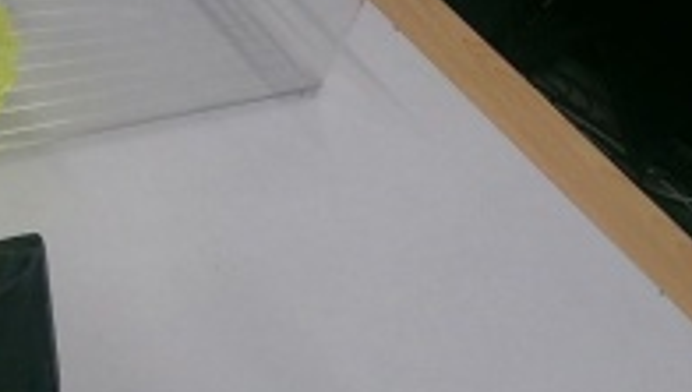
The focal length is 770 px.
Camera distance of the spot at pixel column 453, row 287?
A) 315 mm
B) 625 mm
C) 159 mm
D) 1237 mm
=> A) 315 mm
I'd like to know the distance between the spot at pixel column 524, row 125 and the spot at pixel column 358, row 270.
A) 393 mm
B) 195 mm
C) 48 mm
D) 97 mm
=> B) 195 mm
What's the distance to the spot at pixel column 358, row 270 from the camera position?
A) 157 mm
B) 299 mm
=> B) 299 mm
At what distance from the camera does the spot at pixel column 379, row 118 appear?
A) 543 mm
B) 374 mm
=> B) 374 mm
